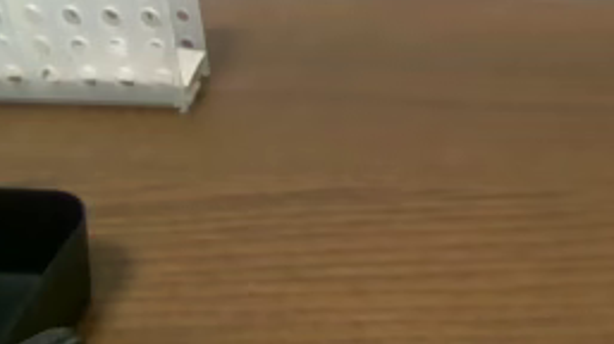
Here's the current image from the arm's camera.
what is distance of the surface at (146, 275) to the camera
376 mm.

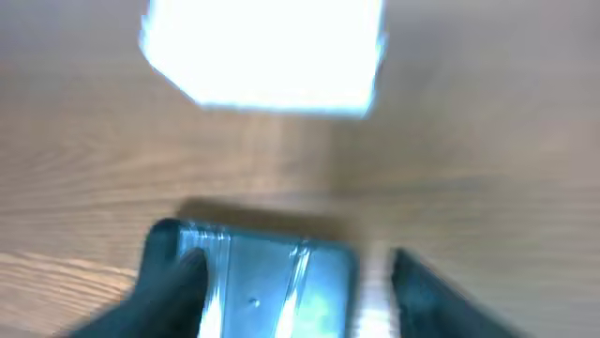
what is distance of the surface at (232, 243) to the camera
275 mm.

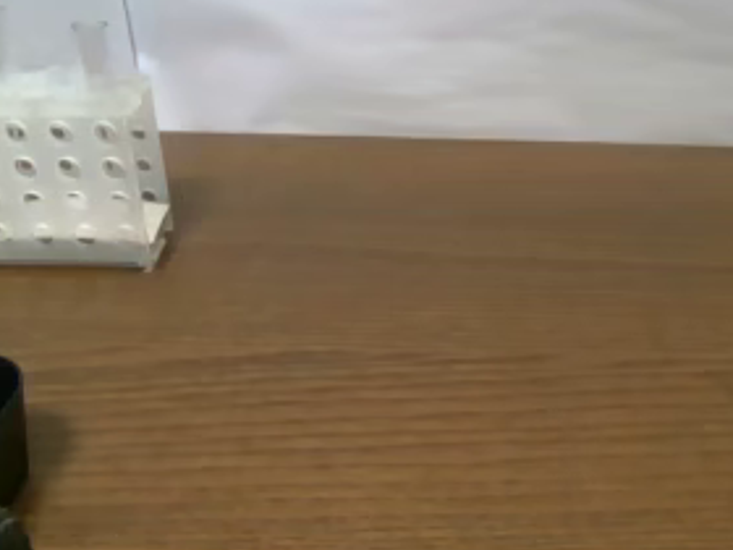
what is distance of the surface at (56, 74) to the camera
470 mm.

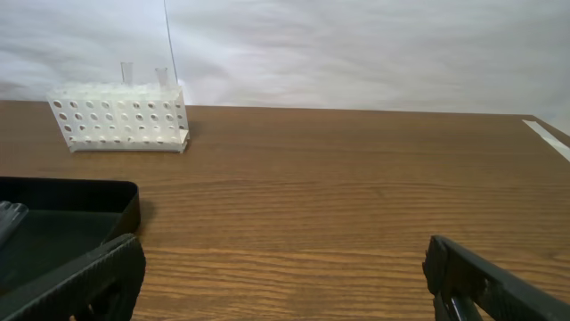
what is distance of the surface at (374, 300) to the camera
266 mm.

